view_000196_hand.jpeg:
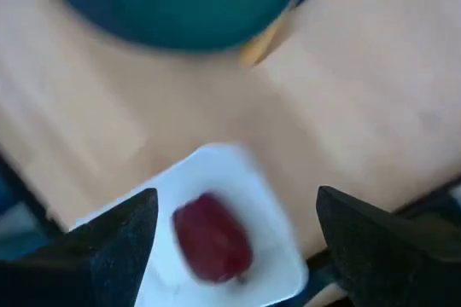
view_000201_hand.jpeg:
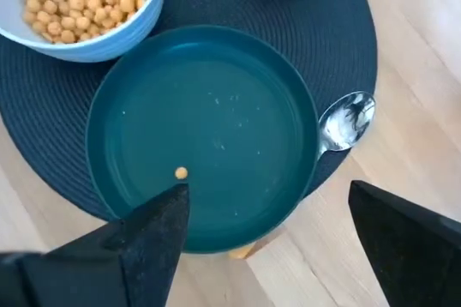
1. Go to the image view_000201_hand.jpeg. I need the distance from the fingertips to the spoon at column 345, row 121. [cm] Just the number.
17.8
